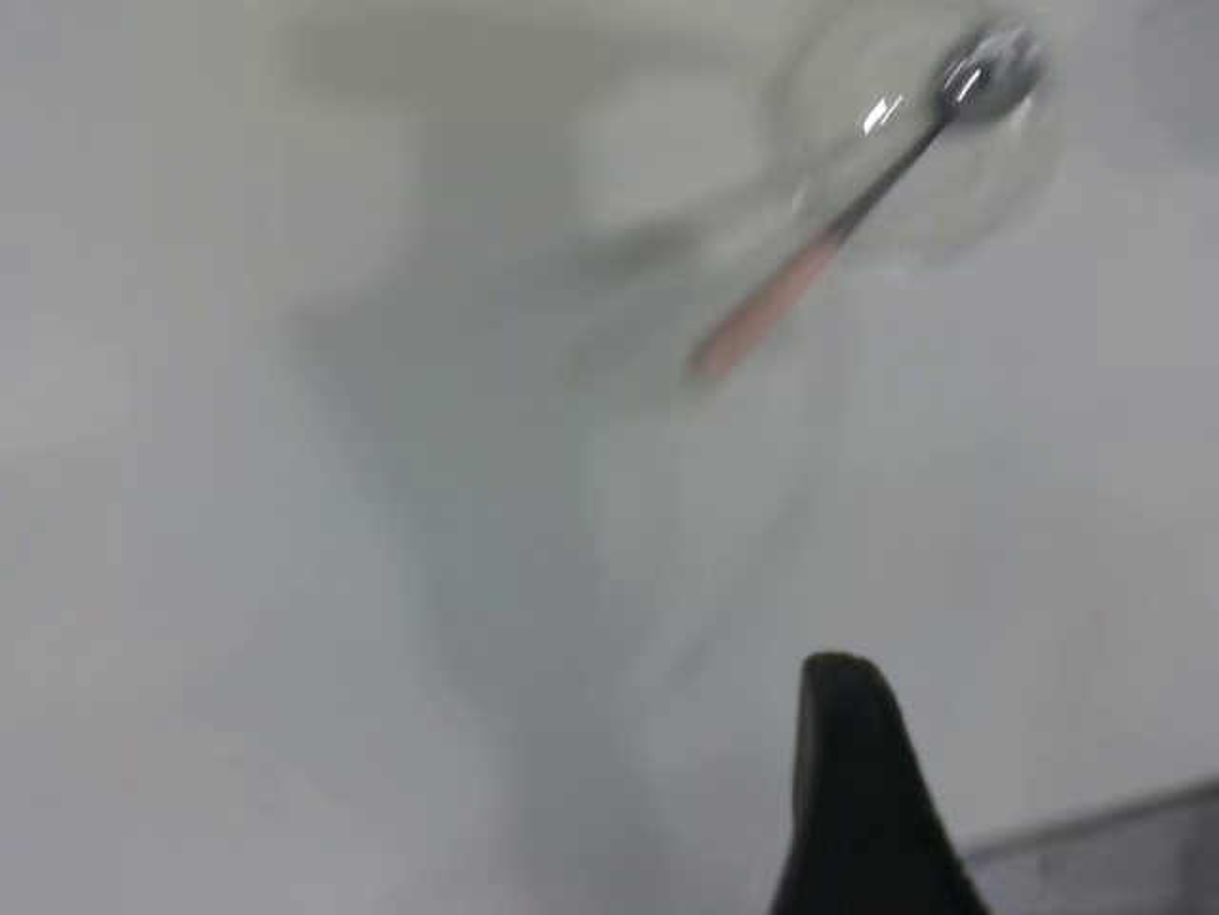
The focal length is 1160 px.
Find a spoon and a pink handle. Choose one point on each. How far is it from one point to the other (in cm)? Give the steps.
Spoon: at (993, 71), depth ≈ 37.0 cm
Pink handle: at (751, 323), depth ≈ 39.4 cm
Difference in the image plane ≈ 10.5 cm
Depth difference = 39.4 - 37.0 = 2.4 cm
Distance = √(difference in the image plane² + depth difference²) = √(10.5² + 2.4²) = 10.8 cm
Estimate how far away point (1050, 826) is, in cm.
46.3
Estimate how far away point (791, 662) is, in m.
0.43
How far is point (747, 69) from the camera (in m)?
0.37
